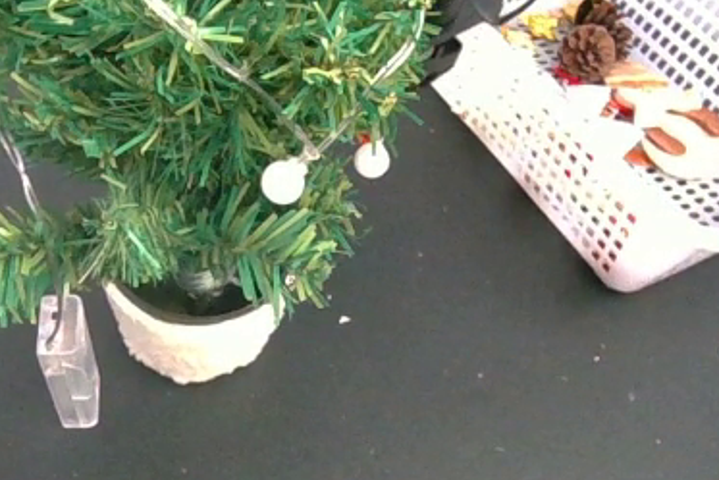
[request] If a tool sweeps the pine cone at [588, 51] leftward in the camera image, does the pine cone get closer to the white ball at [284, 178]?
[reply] yes
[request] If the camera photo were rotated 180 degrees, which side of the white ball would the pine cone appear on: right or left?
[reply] left
